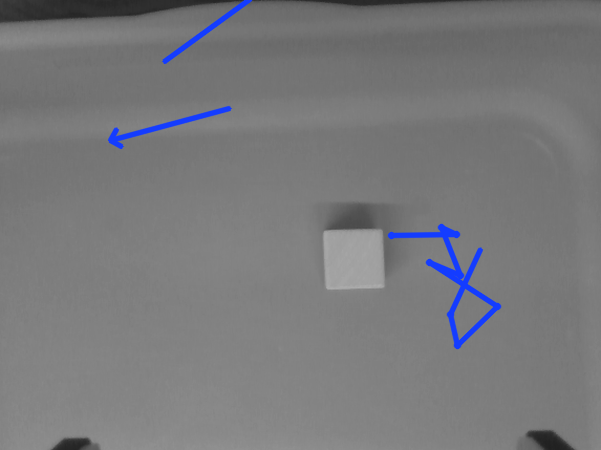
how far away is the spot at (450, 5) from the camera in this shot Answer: The distance between the lens and the spot at (450, 5) is 0.496 metres.
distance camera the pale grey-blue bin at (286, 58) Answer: From the viewpoint of this photo, the pale grey-blue bin at (286, 58) is 0.510 metres away.
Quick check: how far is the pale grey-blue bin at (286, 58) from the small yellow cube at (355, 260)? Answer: The small yellow cube at (355, 260) lies at a distance from the pale grey-blue bin at (286, 58) of about 0.174 metres.
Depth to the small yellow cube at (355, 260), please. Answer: From where the picture was taken, the small yellow cube at (355, 260) is about 0.460 metres away.
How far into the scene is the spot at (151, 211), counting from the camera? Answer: From where the picture was taken, the spot at (151, 211) is about 0.509 metres away.
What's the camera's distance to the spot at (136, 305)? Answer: The distance between the lens and the spot at (136, 305) is 0.506 metres.
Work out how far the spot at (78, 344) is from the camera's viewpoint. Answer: The distance from the camera to the spot at (78, 344) is 0.505 metres.
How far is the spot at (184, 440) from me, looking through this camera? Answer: The spot at (184, 440) is at a depth of 0.502 metres.
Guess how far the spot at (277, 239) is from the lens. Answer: The camera is separated from the spot at (277, 239) by 0.508 metres.
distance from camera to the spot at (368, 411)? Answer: From where the picture was taken, the spot at (368, 411) is about 0.501 metres away.
